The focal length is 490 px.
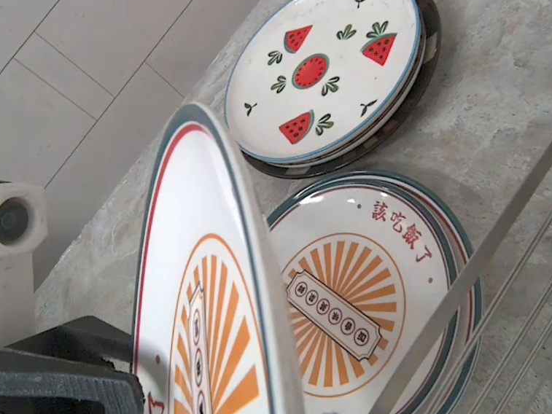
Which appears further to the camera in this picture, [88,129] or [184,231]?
[88,129]

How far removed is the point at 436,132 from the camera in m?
0.40

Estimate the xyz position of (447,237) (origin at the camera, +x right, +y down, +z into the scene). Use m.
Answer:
(0.113, 0.019, 0.322)

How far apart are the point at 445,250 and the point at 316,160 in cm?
13.8

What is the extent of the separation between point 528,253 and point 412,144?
127 mm

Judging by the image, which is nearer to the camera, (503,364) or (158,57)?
(503,364)

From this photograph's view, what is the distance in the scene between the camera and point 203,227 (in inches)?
6.59

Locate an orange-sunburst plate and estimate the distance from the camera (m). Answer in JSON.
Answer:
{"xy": [214, 302], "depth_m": 0.160}

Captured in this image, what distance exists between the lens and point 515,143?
0.35 meters

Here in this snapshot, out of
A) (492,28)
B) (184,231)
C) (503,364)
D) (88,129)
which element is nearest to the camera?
(184,231)

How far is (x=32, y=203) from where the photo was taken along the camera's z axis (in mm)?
253

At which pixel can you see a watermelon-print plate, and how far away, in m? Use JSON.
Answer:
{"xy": [327, 71], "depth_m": 0.454}

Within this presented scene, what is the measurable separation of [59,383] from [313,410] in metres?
0.19

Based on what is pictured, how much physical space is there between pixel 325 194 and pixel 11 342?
23.7cm

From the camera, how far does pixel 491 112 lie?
376mm

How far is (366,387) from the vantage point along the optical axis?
0.33m

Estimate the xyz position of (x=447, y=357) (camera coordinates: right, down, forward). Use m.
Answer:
(0.100, 0.081, 0.290)

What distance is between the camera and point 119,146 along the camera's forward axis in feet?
2.23

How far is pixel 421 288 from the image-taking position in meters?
0.33
